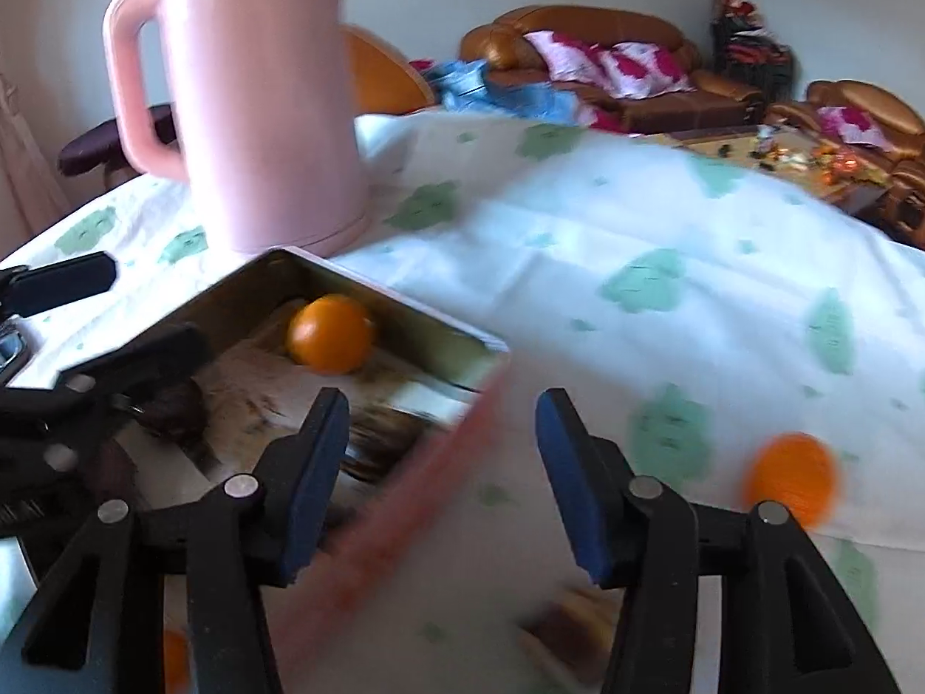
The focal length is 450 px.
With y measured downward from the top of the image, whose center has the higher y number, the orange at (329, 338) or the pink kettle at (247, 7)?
the orange
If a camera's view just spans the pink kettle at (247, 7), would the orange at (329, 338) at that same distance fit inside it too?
yes
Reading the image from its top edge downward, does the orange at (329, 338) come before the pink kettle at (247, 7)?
no
